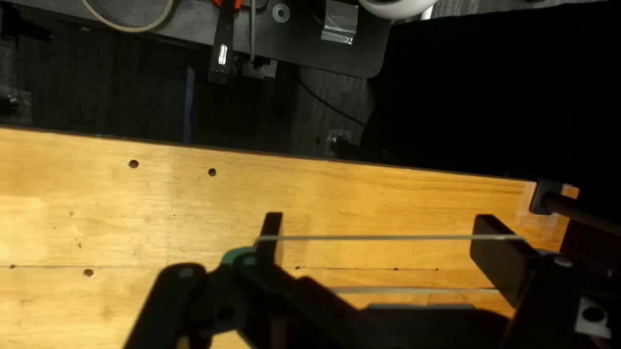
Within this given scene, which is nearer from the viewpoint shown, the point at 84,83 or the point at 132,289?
the point at 132,289

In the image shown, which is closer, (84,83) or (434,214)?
(434,214)

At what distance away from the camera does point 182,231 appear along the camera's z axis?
406 mm

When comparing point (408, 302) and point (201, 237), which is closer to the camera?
point (201, 237)

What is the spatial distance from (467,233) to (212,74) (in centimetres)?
40.6

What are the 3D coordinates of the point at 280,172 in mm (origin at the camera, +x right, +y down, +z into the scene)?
(-38, -5, 419)

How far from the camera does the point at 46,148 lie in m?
0.348

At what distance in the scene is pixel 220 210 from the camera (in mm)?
412

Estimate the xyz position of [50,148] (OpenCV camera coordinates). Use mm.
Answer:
(-257, -27, 349)

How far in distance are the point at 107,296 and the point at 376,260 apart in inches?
13.04

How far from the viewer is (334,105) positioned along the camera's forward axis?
1.217 m

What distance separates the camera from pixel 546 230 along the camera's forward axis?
0.557 m

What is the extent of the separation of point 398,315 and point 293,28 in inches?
13.81

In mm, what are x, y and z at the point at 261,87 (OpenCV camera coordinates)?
(-165, -284, 1140)

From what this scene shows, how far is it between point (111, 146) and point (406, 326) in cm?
36.3

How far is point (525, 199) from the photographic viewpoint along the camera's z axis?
0.528m

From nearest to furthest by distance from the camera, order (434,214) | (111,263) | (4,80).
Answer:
(111,263), (434,214), (4,80)

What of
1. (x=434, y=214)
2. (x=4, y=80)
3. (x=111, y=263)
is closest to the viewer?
(x=111, y=263)

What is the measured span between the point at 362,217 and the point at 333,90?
32.12 inches

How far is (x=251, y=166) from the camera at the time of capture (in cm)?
40.7

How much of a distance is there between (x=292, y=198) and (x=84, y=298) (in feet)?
0.839

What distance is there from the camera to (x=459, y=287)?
54.1 centimetres

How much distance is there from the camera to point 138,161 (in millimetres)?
374
